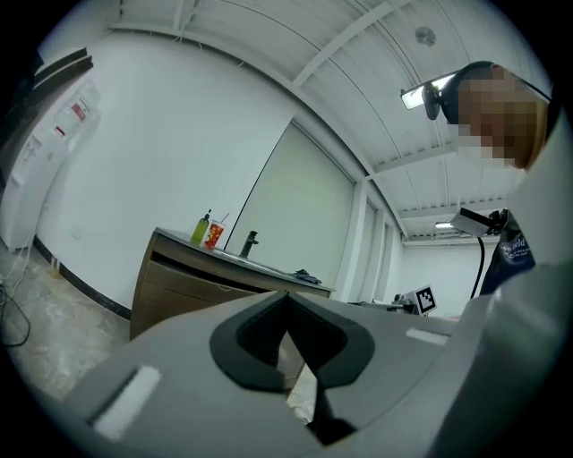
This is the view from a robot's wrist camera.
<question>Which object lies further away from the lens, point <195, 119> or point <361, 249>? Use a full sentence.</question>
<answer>Looking at point <195, 119> and point <361, 249>, the one further back is point <361, 249>.</answer>
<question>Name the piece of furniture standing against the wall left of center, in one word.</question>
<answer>Cabinet</answer>
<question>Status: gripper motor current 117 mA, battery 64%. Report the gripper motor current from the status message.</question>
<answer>117 mA</answer>
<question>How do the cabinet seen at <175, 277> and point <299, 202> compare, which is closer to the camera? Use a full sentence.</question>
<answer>When the cabinet seen at <175, 277> and point <299, 202> are compared by distance to the camera, the closer is the cabinet seen at <175, 277>.</answer>
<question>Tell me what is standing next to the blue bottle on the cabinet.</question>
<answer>The bottle on the cabinet is green, not blue, and a red cup with a straw stands next to it.</answer>
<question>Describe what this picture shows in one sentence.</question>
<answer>A wide-angle view from a gripper with black jaws shows a white-walled room with a wooden cabinet holding a green bottle and a red cup, and a person in dark headwear at the right.</answer>
